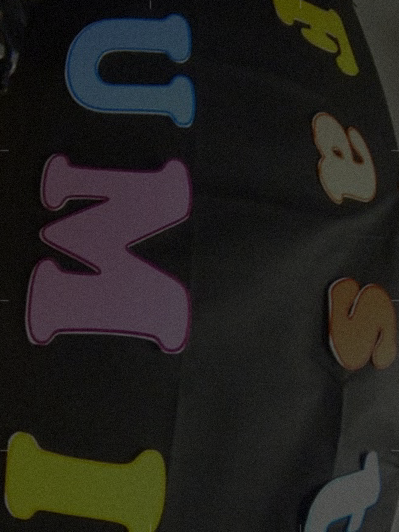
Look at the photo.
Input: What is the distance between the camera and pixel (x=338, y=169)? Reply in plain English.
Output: The distance from the camera to pixel (x=338, y=169) comes out to 88.9 centimeters.
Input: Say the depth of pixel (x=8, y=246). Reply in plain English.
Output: Seen from the camera, pixel (x=8, y=246) lies at a depth of 62.2 centimeters.
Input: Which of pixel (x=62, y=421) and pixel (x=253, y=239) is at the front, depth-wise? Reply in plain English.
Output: In this photo, of pixel (x=62, y=421) and pixel (x=253, y=239), the one closer to the camera is pixel (x=62, y=421).
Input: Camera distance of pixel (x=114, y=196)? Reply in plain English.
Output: From the lens, pixel (x=114, y=196) is about 69.0 centimeters away.
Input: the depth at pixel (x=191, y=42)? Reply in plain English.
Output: The camera sees pixel (x=191, y=42) at a depth of 84.2 centimeters.
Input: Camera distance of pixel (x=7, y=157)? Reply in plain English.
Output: Pixel (x=7, y=157) lies at roughly 67.5 centimeters from the camera.
